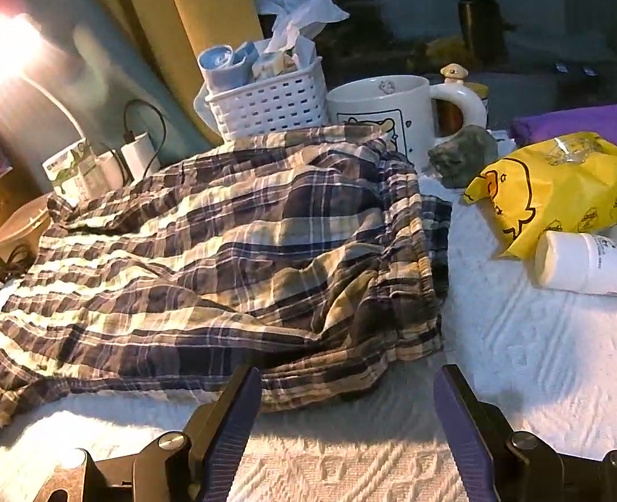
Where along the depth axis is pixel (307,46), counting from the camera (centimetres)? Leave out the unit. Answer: 29.1
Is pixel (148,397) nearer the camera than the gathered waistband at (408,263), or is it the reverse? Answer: gathered waistband at (408,263)
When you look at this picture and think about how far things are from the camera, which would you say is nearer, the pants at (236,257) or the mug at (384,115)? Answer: pants
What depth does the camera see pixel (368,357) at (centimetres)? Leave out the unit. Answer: 13.5
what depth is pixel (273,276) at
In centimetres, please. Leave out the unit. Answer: 18.8
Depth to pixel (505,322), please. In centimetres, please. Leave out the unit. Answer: 16.3
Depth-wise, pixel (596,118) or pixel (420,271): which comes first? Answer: pixel (420,271)
